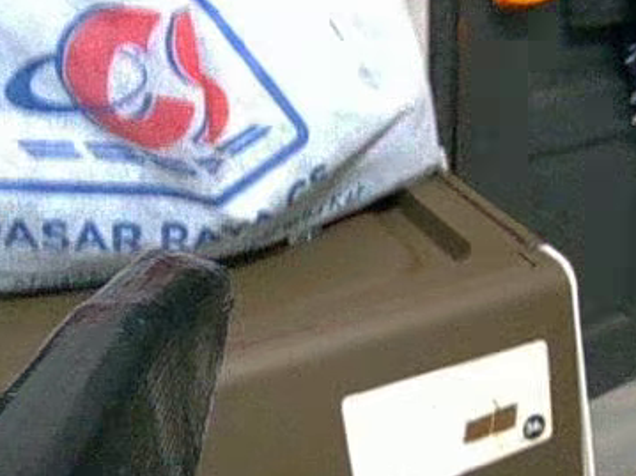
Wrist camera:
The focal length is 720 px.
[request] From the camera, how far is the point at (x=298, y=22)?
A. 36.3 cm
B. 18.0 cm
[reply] A.
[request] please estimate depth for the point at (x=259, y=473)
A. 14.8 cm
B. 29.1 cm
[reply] B.
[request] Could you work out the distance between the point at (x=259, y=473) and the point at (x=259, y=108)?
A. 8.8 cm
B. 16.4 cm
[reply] B.
